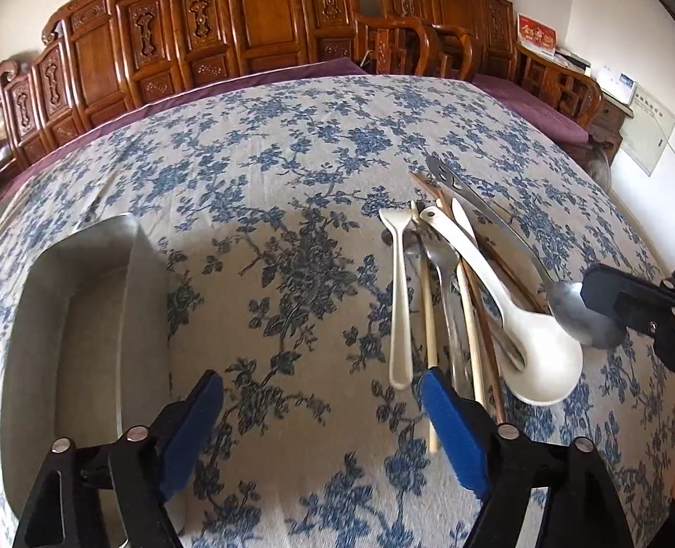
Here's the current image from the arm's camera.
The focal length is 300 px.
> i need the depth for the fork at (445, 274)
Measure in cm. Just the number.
19.9
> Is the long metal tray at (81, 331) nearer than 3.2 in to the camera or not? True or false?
false
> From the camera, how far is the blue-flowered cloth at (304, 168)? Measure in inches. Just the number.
11.0
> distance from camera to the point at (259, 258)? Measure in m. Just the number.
0.211
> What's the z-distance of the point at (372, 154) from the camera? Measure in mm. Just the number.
297
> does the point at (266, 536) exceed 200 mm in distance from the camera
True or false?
false
